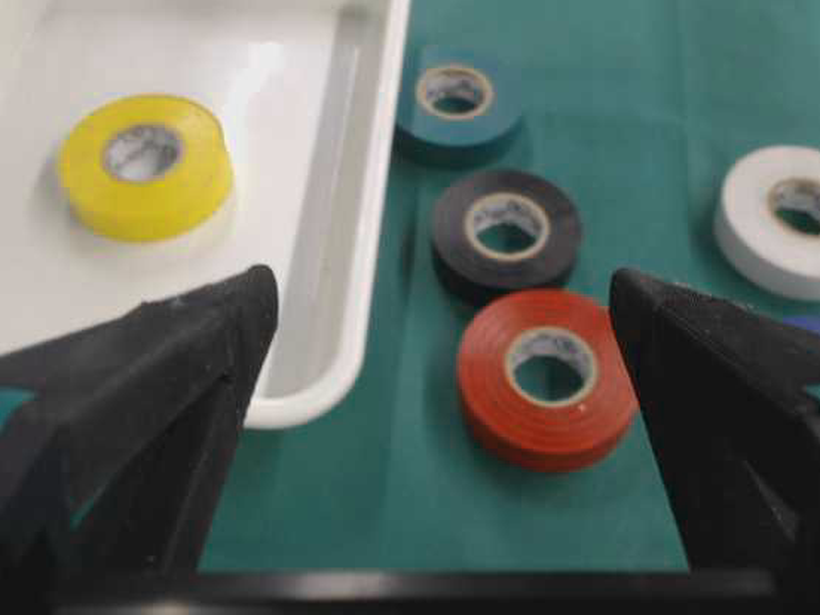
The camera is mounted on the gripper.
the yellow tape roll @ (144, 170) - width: 0.071 m
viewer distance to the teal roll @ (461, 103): 0.482 m
